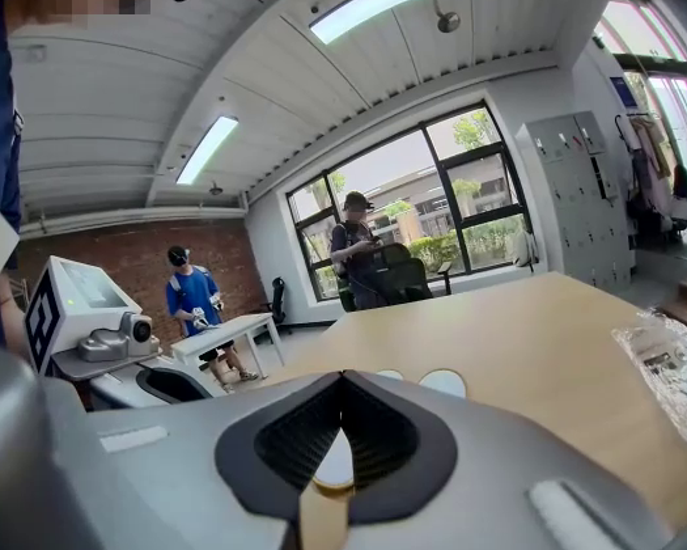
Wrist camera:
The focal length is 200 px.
Checking: how far is point [394, 212] from my camera right now?
A. 6 ft
B. 3 ft
C. 9 ft
D. 4 ft
Answer: C. 9 ft
Judging by depth only, is point [267, 176] nearer to the viewer than point [181, 343]?
A. Yes
B. No
Answer: B. No
How far is point [296, 269] from where the picture was taken?
A. 7 ft
B. 11 ft
C. 18 ft
D. 29 ft
Answer: B. 11 ft
Report the depth value at point [292, 223].
A. 36 ft
B. 20 ft
C. 11 ft
Answer: C. 11 ft
How far off is point [267, 176] from point [296, 269]?
A. 6 ft
B. 9 ft
Answer: A. 6 ft
Give me the range from the camera to point [348, 219].
A. 5 ft
B. 2 ft
C. 1 ft
D. 4 ft
Answer: A. 5 ft
